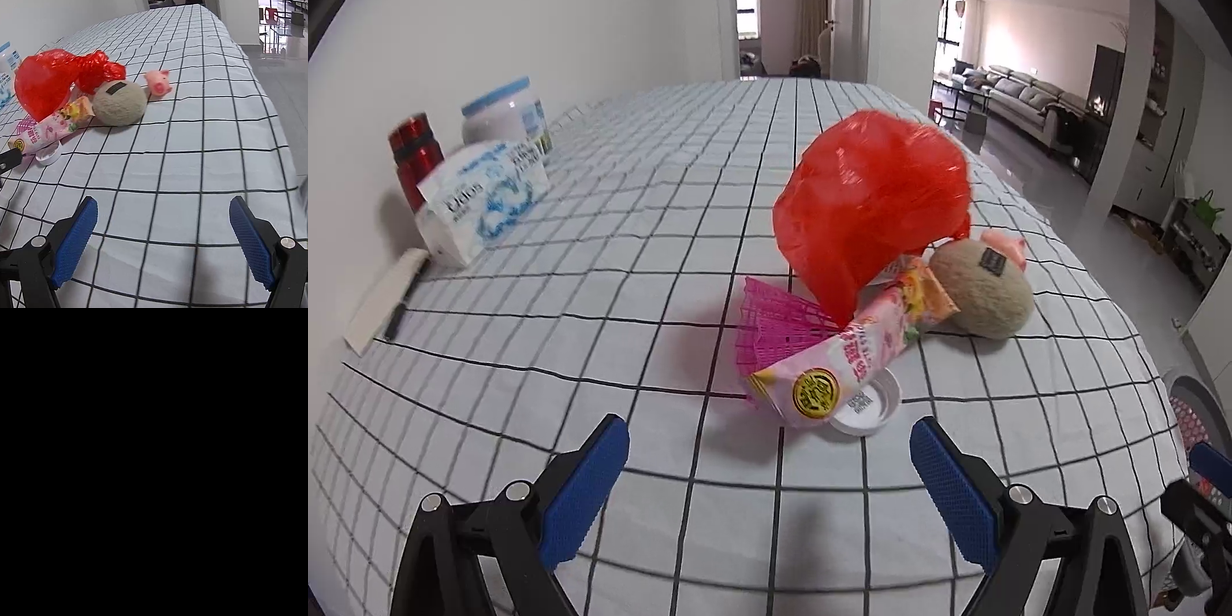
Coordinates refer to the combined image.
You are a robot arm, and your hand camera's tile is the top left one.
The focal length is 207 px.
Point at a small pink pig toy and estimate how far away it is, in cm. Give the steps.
Location: (159, 82)
Endpoints: (147, 86), (169, 81)
Apparent size = sqrt((169 - 147)**2 + (86 - 81)**2) = 23 px
Physical size ~ 3.1 cm
Distance from the camera = focal length * physical size / apparent size = 207 * 3.1 / 23 = 27.9 cm
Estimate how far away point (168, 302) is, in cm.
11.7
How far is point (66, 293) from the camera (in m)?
0.13
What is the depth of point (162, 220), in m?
0.16
